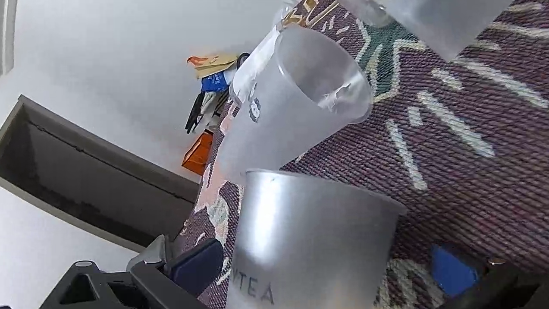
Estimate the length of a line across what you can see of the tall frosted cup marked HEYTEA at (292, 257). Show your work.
Actual size ≈ 6.7 cm
Endpoints: (234, 247), (384, 273)
Size in pixels = √((384 - 234)² + (273 - 247)²) = 152 px
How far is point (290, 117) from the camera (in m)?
0.219
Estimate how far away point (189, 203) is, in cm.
292.2
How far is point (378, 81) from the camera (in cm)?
24.8
